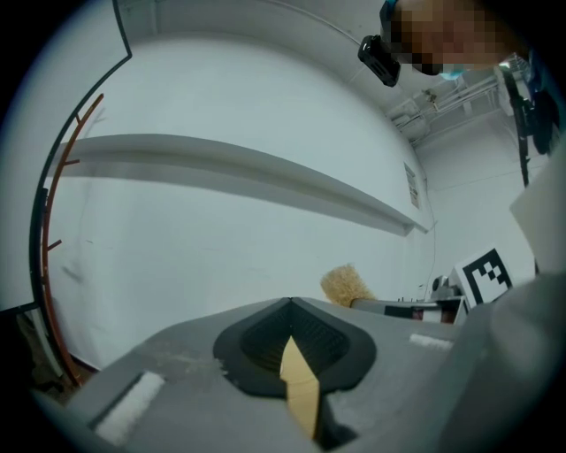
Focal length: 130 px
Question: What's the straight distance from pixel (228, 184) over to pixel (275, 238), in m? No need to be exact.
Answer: About 0.36 metres.

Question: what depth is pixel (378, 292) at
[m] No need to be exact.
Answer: 0.97 metres from the camera.

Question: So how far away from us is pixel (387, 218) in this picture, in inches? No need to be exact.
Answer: 46 inches, roughly.

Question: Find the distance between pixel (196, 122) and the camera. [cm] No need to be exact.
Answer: 42 centimetres from the camera.

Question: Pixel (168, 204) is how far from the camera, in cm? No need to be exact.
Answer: Estimated at 49 centimetres.

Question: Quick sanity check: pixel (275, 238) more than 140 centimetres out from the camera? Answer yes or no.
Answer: No

